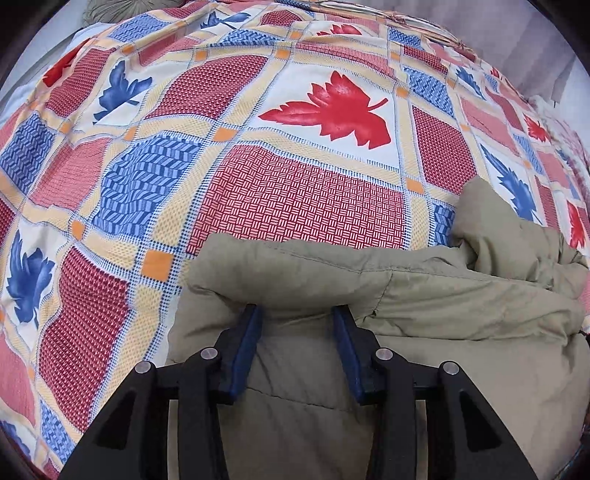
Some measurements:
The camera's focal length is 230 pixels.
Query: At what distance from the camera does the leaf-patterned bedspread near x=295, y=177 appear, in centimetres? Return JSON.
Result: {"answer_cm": 16.2}
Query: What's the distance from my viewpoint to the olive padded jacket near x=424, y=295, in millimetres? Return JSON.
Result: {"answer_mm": 108}
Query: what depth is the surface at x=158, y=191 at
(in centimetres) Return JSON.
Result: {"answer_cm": 14.0}
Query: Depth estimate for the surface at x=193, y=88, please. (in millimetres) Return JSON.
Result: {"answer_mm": 191}
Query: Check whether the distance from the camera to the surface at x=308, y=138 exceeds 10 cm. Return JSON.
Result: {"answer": true}
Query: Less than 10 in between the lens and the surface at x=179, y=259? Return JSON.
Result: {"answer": true}
